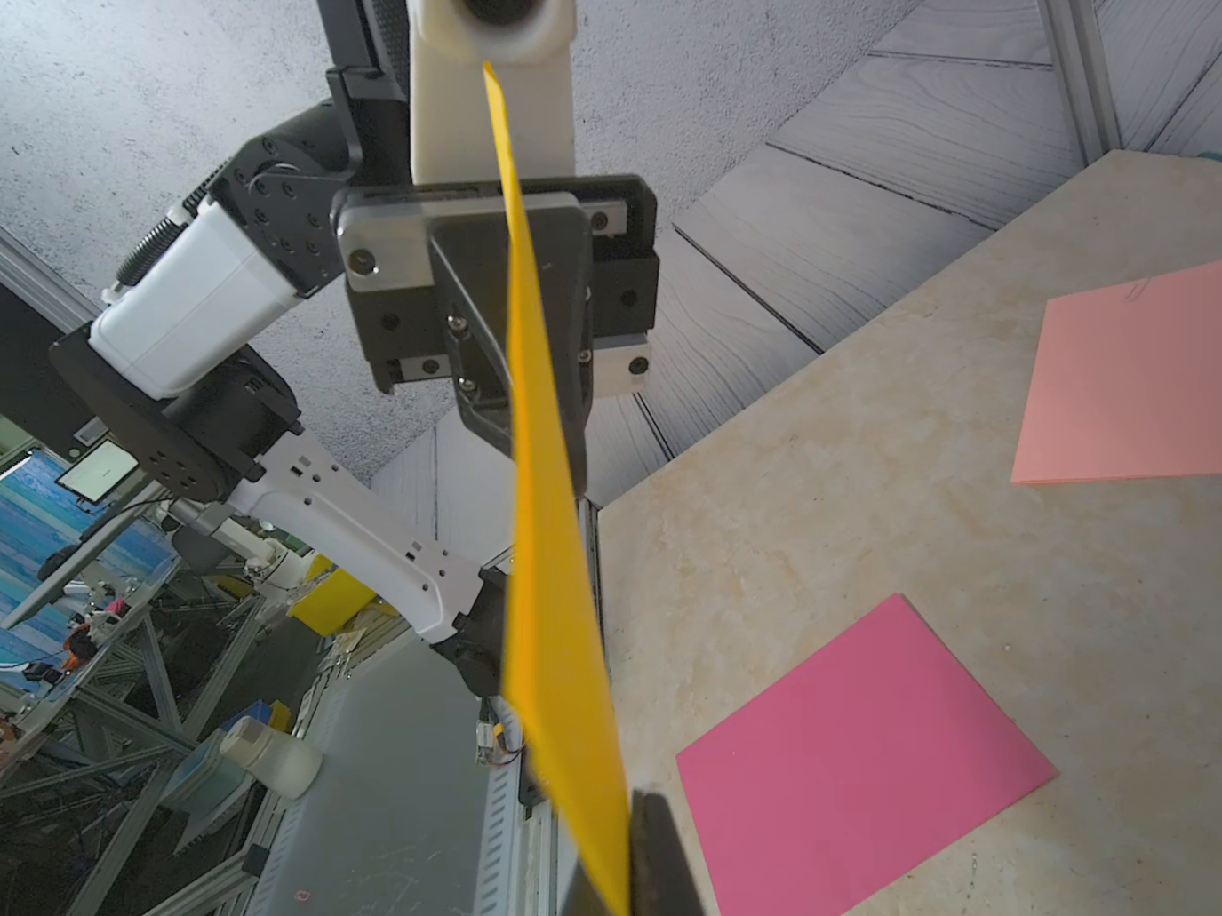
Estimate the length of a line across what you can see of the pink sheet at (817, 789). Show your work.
Real size ~ 20.3 cm
Opposite edges: (707, 863), (977, 683)
Size in the image = sqrt((977 - 707)**2 + (863 - 683)**2) = 324 px
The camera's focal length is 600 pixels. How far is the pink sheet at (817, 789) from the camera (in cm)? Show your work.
Distance from the camera = focal length * real size / size in the image = 600 * 20.3 / 324 = 37.6 cm
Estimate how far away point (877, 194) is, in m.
0.660
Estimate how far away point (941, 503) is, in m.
0.466
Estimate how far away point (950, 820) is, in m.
0.328
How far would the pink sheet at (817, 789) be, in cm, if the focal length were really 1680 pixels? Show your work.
Distance from the camera = focal length * real size / size in the image = 1680 * 20.3 / 324 = 105.3 cm
